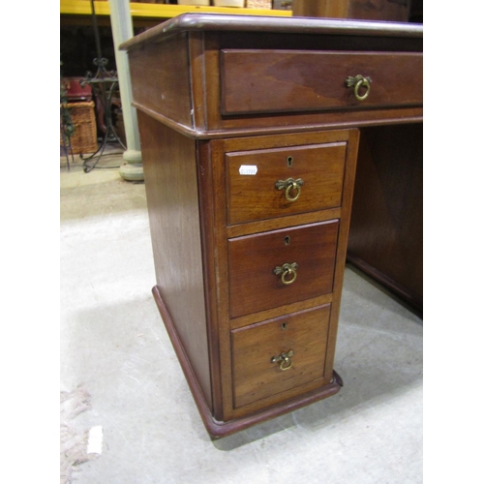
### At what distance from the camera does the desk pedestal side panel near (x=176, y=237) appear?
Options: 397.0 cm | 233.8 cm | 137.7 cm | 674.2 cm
137.7 cm

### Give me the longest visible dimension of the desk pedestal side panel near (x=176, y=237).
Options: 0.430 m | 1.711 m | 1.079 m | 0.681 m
0.681 m

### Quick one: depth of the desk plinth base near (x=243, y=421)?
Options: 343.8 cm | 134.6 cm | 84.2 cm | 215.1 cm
134.6 cm

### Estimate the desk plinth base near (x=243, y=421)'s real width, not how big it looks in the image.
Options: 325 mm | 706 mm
325 mm

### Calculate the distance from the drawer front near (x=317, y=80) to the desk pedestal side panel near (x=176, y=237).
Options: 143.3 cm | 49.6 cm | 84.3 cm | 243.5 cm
49.6 cm

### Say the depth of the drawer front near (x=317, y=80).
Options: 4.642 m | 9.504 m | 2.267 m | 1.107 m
1.107 m

